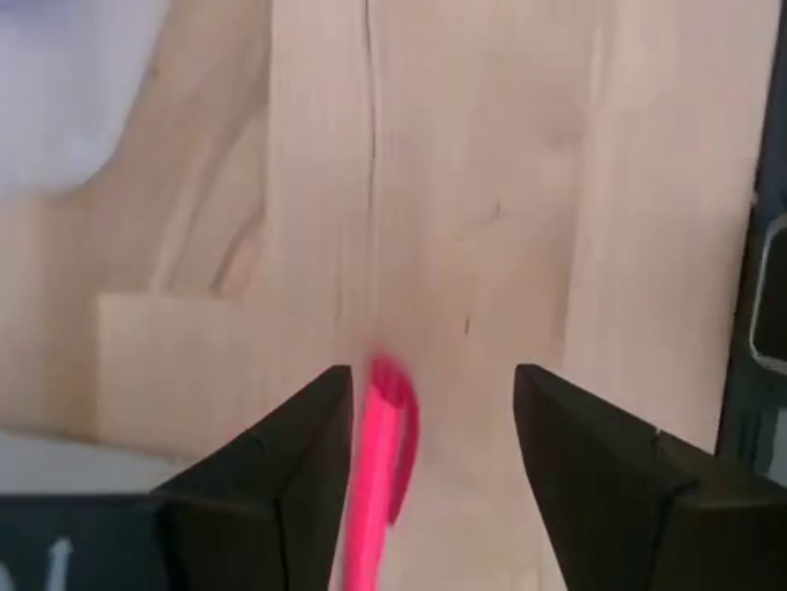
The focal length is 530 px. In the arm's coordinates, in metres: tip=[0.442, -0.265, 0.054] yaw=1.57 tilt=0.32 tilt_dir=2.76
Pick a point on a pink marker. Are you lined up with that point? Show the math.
Pink marker: at (382, 444)
Spot straight below the gripper: (401, 354)
Error right in the image: about -0.006 m
Error up in the image: about -0.026 m
Image right, in the arm's axes = (cos(yaw), sin(yaw)) = (cos(1.57), sin(1.57)) = (0.001, 1.000)
Image up, in the arm's axes = (-sin(yaw), cos(yaw)) = (-1.000, 0.001)
Move = error right * image right + error up * image up = -0.006 * (0.001, 1.000) + (-0.026) * (-1.000, 0.001) = (0.026, -0.006) m
Goal = tip + move = (0.442, -0.265) + (0.026, -0.006) = (0.468, -0.271) m
Length of the move = sqrt(0.026^2 + (-0.006)^2) = 0.027 m
Lined up (within 0.02 m)? 0.027 >= 0.02, so no
